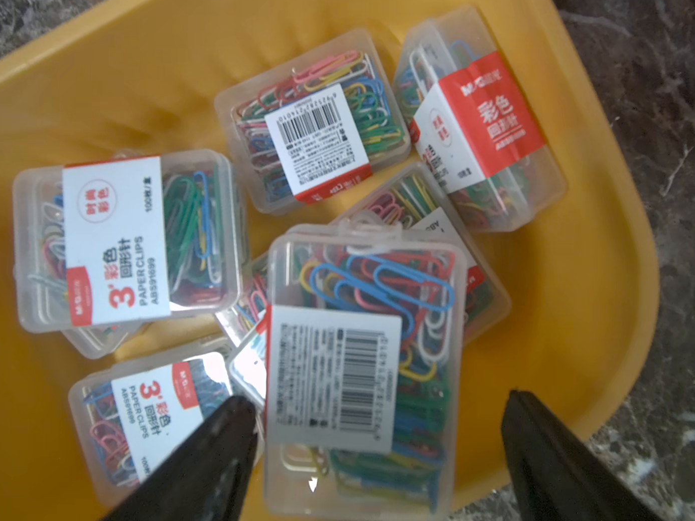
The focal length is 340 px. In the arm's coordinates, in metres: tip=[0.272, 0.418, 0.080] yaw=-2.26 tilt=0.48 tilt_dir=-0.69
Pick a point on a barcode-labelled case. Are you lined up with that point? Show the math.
Barcode-labelled case: pixel (362, 337)
Going straight down, the gripper lands at: (381, 411)
Gap right in the picture ≈ -0.004 m
Gap up in the picture ≈ 0.024 m
Picture right, in the arm's axes = (cos(yaw), sin(yaw)) = (cos(-2.26), sin(-2.26)) = (-0.636, -0.772)
Picture up, in the arm's axes = (-sin(yaw), cos(yaw)) = (0.772, -0.636)
Move = gap right · picture right + gap up · picture up = -0.004 · (-0.636, -0.772) + 0.024 · (0.772, -0.636) = (0.021, -0.012) m
New position = tip + move = (0.272, 0.418) + (0.021, -0.012) = (0.293, 0.406) m
Distance to move = √(0.021² + (-0.012)²) = 0.024 m
Lined up (within 0.02 m)? 0.024 ≥ 0.02, so no
